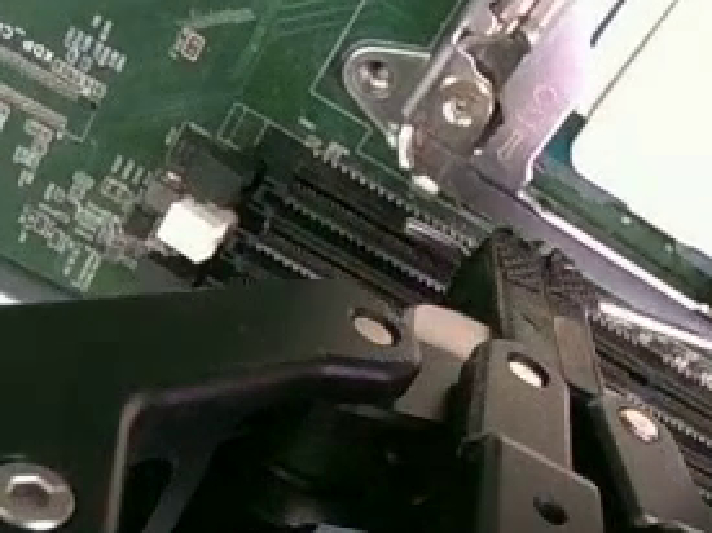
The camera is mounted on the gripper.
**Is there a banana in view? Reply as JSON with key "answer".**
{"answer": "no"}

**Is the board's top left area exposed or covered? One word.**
Exposed

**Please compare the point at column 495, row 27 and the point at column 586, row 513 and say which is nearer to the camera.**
point at column 586, row 513

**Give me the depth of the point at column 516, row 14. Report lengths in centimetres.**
14.3

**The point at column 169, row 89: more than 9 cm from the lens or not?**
Yes

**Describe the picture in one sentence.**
A black mechanical gripper reaches over a green circuit board with long dark slots, a white latch and a metal bracket.

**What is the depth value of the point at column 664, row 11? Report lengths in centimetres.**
13.9

